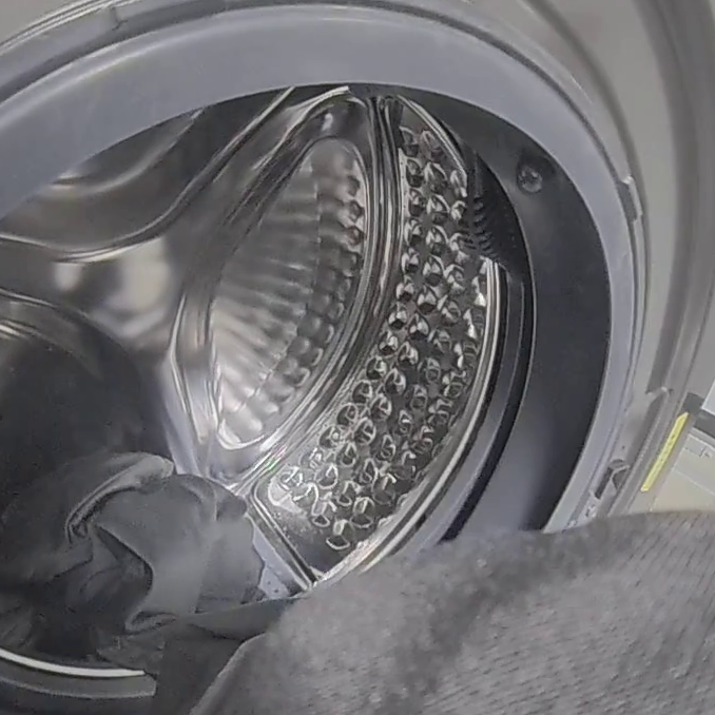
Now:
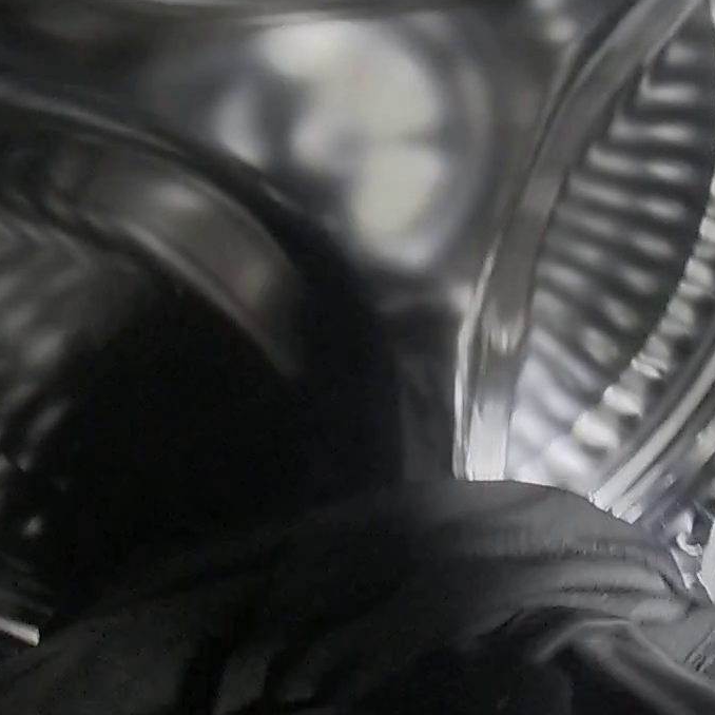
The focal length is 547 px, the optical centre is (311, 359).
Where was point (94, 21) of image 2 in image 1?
[10, 259]
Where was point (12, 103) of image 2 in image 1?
out of view
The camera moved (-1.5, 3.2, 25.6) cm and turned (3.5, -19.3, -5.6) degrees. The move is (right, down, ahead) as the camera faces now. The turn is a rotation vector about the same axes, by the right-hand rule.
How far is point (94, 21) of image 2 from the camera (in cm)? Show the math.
In image 1: (10, 259)
Lens distortion: too large to triangulate
Depth ~ 12.4 cm
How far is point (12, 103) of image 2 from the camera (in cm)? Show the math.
In image 1: out of view, so can't triangulate
Depth ~ 13.1 cm
